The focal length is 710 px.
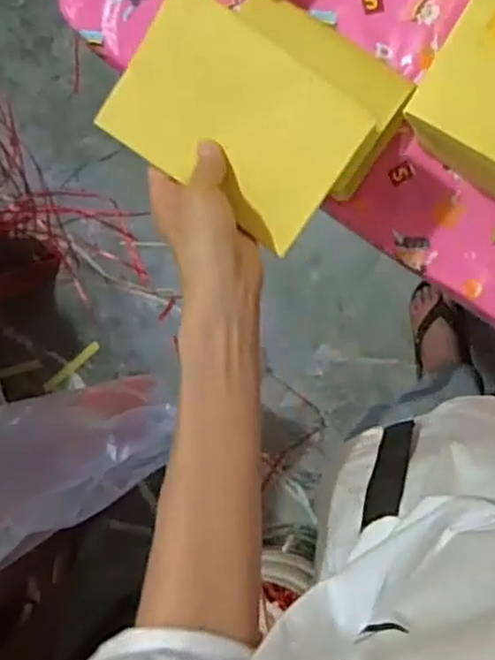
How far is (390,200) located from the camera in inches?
23.96

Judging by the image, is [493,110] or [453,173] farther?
[453,173]

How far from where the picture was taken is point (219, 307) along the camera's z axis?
430 mm

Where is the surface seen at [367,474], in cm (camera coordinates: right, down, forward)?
(8.4, 9.8, 49.7)

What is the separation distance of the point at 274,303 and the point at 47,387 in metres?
0.51

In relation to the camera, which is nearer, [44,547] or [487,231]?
[487,231]

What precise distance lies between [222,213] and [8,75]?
3.902 ft

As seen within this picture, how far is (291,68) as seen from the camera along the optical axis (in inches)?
18.55

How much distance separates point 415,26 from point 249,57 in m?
0.20

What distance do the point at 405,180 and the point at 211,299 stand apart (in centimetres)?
26.1

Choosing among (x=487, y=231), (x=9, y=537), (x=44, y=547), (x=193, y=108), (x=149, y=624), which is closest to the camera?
(x=149, y=624)

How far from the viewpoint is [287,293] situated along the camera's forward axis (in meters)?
1.37

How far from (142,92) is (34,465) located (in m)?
0.53

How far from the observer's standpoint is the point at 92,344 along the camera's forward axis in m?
1.52

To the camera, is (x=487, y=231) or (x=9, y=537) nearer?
(x=487, y=231)

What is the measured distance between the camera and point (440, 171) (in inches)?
23.40

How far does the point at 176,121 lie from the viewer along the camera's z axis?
0.48m

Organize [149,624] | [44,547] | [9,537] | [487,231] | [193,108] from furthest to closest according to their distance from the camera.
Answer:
1. [44,547]
2. [9,537]
3. [487,231]
4. [193,108]
5. [149,624]

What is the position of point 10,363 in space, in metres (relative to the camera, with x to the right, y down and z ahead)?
(-0.495, 0.063, 1.590)

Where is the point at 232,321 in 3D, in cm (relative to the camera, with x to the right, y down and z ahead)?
(-0.8, -0.7, 43.5)

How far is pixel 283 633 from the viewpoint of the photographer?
346 mm

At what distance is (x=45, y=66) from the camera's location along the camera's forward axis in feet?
4.71

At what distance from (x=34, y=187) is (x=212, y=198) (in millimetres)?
1141
